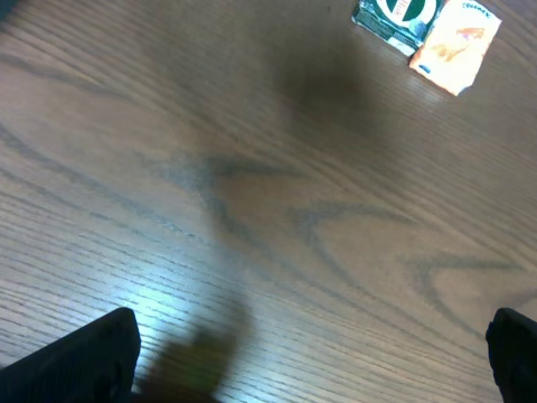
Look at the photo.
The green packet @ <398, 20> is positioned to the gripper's right.
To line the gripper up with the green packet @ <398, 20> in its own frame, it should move 2.8 in to the right and 3.0 in up.
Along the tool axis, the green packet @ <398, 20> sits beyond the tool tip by 10.1 in.
